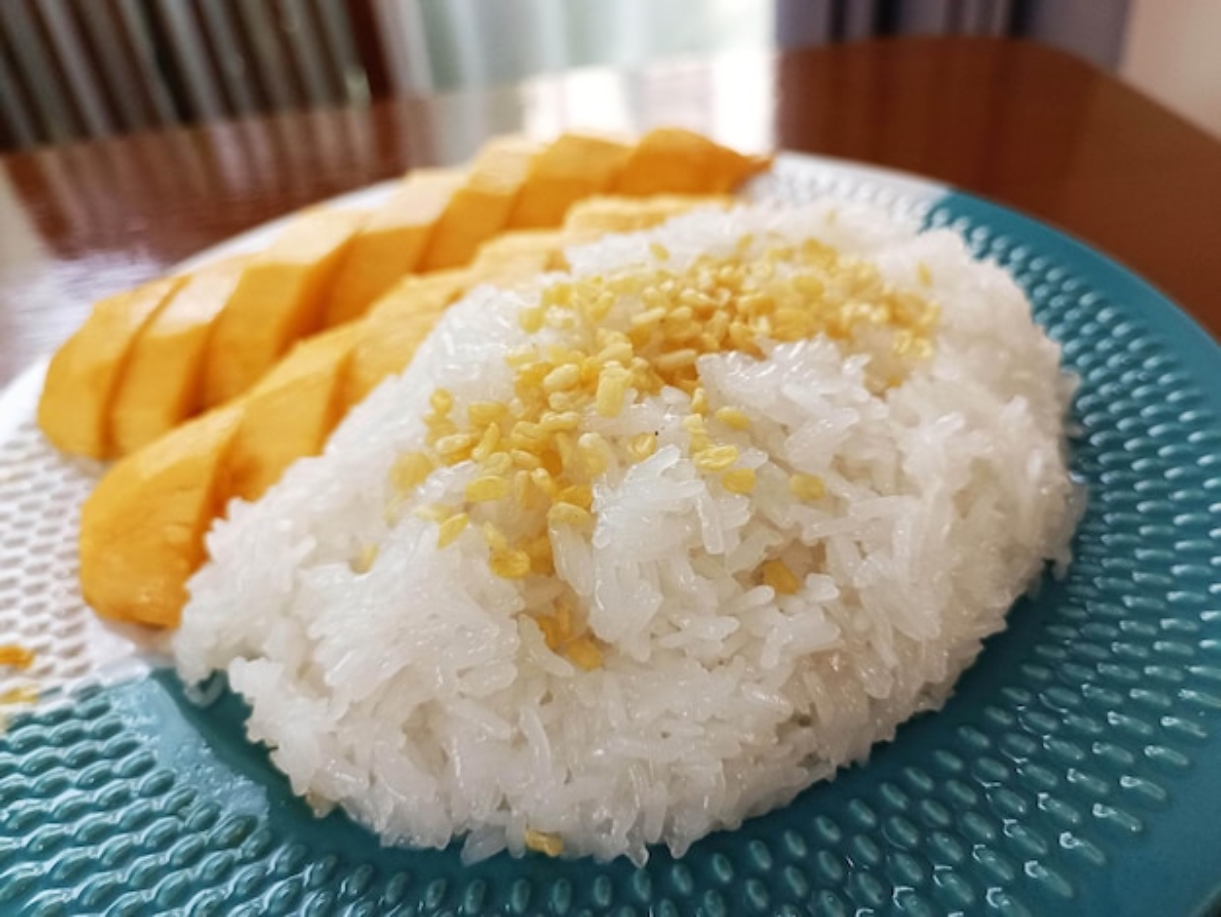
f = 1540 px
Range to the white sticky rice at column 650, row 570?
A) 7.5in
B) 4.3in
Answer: A)
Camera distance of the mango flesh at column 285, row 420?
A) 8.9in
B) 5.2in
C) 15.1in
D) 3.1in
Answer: A)
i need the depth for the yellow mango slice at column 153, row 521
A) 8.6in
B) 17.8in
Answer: A)
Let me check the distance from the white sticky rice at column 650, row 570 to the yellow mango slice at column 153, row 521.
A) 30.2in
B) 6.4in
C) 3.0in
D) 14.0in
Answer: C)
